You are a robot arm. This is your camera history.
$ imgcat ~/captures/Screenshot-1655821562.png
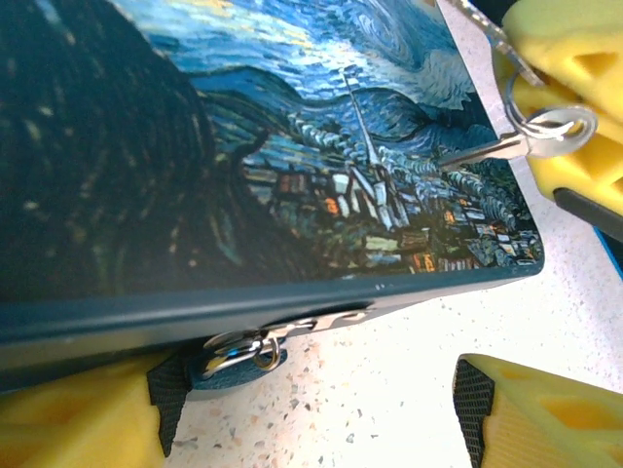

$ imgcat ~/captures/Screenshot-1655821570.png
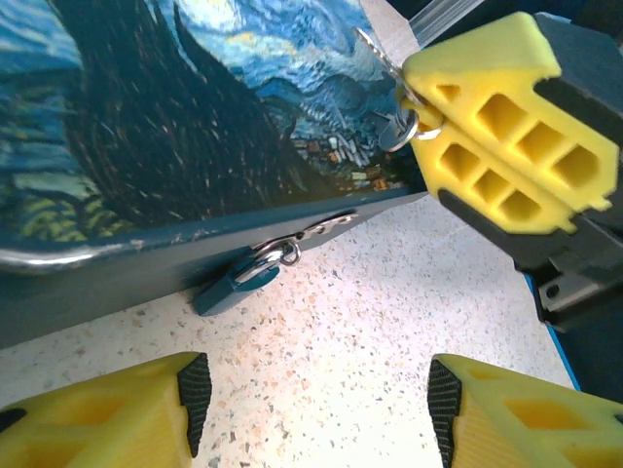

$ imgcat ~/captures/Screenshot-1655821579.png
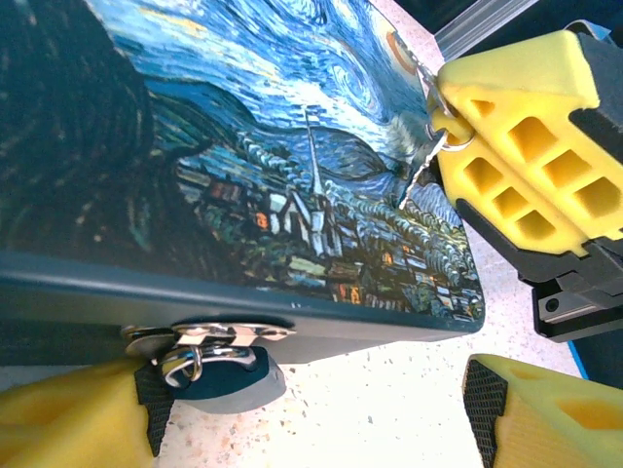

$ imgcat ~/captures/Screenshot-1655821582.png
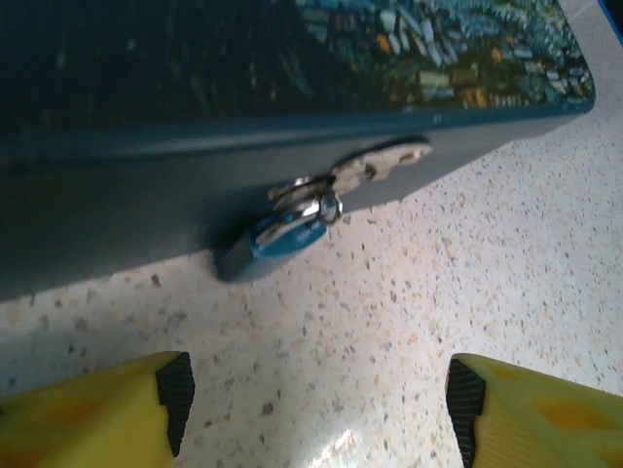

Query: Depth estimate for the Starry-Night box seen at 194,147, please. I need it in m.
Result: 0.040 metres.
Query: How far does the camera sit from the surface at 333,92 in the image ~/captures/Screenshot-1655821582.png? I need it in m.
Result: 0.051 metres.
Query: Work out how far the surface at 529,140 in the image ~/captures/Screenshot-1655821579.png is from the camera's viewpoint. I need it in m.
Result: 0.102 metres.
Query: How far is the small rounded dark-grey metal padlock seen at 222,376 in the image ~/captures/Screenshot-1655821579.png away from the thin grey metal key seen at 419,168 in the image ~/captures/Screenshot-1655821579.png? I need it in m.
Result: 0.073 metres.
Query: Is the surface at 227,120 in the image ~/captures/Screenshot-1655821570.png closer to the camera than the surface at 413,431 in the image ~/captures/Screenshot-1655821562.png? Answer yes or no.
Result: Yes.
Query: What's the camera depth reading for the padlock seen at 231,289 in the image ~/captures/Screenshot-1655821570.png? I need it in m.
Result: 0.123 metres.
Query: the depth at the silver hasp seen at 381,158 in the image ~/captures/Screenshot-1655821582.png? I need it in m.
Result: 0.066 metres.
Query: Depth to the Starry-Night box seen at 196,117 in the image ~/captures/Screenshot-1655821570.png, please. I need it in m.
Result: 0.073 metres.
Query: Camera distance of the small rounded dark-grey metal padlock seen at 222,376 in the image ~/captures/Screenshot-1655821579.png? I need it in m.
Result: 0.087 metres.
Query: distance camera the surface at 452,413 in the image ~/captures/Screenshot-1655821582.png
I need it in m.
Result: 0.090 metres.
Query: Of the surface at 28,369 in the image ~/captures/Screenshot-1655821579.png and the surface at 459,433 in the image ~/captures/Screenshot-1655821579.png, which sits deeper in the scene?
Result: The surface at 459,433 in the image ~/captures/Screenshot-1655821579.png.
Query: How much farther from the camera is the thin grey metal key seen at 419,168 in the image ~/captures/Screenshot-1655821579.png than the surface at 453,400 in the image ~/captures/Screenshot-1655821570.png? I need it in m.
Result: 0.027 metres.
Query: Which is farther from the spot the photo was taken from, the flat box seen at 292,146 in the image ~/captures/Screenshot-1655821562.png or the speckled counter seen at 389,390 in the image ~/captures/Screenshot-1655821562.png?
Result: The speckled counter.
